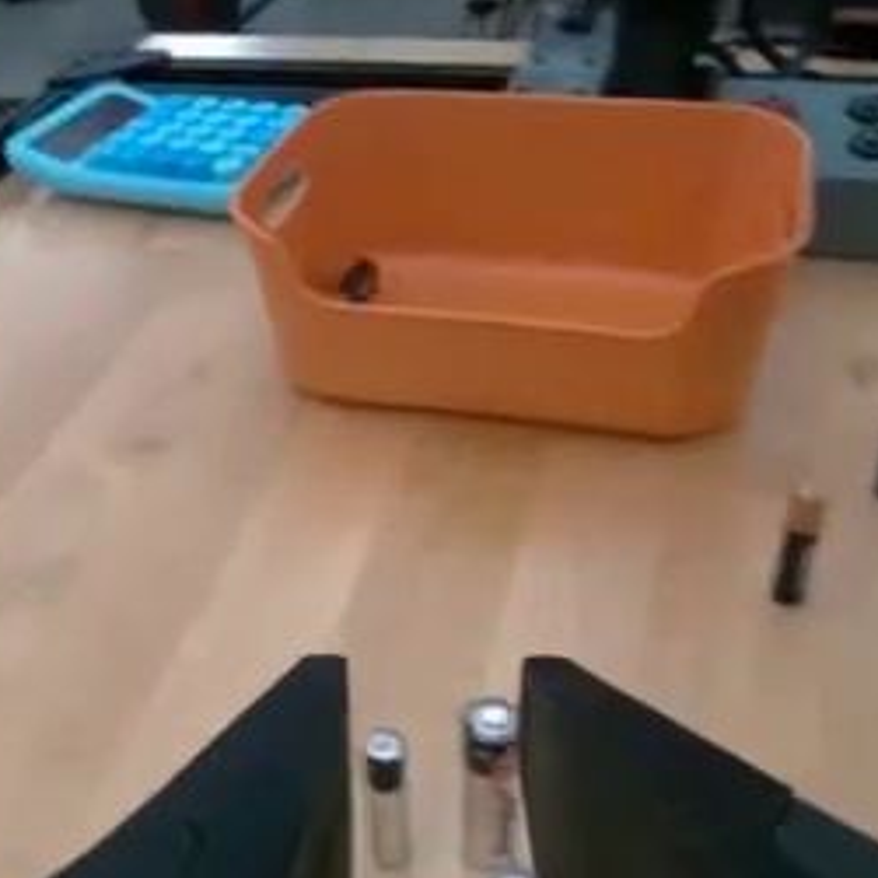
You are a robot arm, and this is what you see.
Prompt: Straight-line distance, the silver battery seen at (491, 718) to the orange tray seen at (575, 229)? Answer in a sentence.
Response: The direct distance between the silver battery seen at (491, 718) and the orange tray seen at (575, 229) works out to 30.2 centimetres.

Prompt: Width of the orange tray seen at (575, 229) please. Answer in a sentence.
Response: In reality, the orange tray seen at (575, 229) is 18.5 centimetres wide.

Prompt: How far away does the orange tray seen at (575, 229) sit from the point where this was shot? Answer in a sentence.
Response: The estimated depth of the orange tray seen at (575, 229) from the camera is 50.2 centimetres.

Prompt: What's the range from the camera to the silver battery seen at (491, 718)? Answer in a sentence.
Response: The estimated depth of the silver battery seen at (491, 718) from the camera is 26.5 centimetres.

